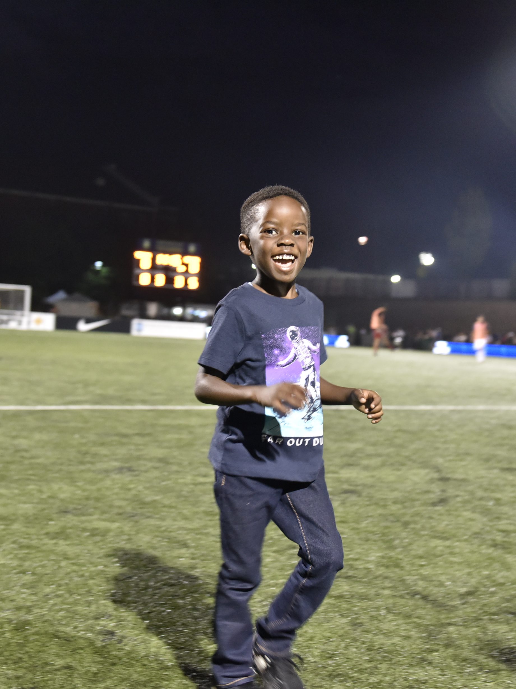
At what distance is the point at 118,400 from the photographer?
971 centimetres

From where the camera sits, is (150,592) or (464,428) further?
(464,428)

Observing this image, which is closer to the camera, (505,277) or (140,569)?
(140,569)

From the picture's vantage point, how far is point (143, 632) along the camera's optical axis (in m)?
2.73

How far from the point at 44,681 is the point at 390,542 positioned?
2.16m

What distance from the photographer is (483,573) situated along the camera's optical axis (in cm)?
351

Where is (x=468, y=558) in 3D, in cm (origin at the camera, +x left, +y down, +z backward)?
(-109, 110, -374)

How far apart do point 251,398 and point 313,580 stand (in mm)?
660

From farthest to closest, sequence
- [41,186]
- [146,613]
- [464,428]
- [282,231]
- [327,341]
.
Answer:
[41,186]
[327,341]
[464,428]
[146,613]
[282,231]

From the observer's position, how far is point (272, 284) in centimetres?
234

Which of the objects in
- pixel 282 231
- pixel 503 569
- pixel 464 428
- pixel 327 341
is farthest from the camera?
pixel 327 341

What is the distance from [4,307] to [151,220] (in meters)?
34.1

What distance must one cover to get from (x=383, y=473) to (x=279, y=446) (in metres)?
3.76

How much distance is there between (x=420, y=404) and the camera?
10.7 meters

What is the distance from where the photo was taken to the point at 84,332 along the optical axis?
3616cm

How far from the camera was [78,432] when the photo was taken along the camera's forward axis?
7.10m

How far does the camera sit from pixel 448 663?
256 centimetres

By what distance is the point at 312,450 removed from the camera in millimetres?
2271

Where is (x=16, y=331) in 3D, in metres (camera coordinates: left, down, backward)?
(10.44, -0.56, -31.38)

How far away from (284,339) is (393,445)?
5.16 m

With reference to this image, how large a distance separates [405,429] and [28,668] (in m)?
6.25

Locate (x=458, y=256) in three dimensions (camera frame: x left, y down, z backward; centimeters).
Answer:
(-1836, -803, -6619)

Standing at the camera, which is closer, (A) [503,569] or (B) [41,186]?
(A) [503,569]
